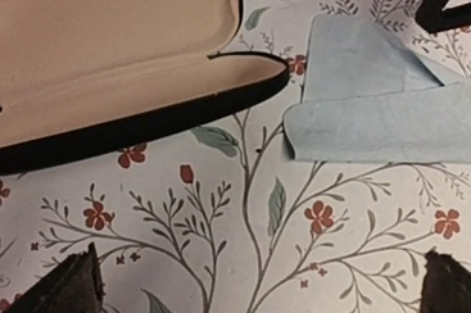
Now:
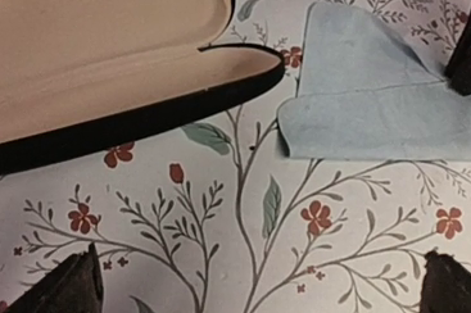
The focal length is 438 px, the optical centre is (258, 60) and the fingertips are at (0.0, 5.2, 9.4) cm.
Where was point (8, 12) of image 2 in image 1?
[26, 20]
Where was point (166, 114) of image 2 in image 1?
[176, 118]
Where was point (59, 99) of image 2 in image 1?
[74, 102]
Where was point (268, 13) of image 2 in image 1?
[275, 23]
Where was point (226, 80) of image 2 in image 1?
[233, 85]
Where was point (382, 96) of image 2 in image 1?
[383, 101]
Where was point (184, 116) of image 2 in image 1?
[193, 119]
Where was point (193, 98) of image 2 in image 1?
[202, 102]
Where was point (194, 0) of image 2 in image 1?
[204, 10]
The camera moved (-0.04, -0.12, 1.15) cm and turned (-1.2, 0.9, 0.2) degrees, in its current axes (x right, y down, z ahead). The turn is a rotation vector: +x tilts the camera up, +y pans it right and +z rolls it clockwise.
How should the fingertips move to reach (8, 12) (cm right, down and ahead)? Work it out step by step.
Match in image 1: (26, 20)
Lens distortion: too large to triangulate
Depth by eye ≈ 17.7 cm
Right of the camera ≈ -11.4 cm
Down from the camera ≈ -2.2 cm
Offset = (right, down, depth) - fingertips = (-11.4, -2.2, 17.7) - (0.0, 5.2, 9.4) = (-11.4, -7.4, 8.3) cm
Between the fingers? no
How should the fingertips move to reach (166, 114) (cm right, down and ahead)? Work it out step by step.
Match in image 1: (176, 118)
Lens distortion: small
With the camera's turn undone = (176, 118) rotated by (1.2, -0.9, -0.2) degrees = (169, 109)
Parallax in y = 109 - 114 = -5 px, too small to triangulate
Depth by eye ≈ 15.3 cm
Right of the camera = (x - centre x) × depth / focal length = (166 - 258) × 15.3 / 438 = -3.2 cm
Down from the camera = (y - centre y) × depth / focal length = (114 - 60) × 15.3 / 438 = 1.9 cm
Offset = (right, down, depth) - fingertips = (-3.2, 1.9, 15.3) - (0.0, 5.2, 9.4) = (-3.2, -3.3, 5.9) cm
Between the fingers? no
